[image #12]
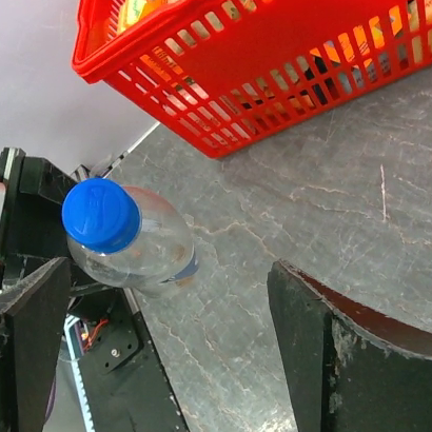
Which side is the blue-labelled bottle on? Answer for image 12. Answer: left
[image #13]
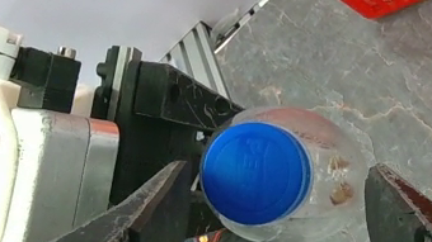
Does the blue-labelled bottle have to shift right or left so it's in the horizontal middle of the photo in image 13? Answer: left
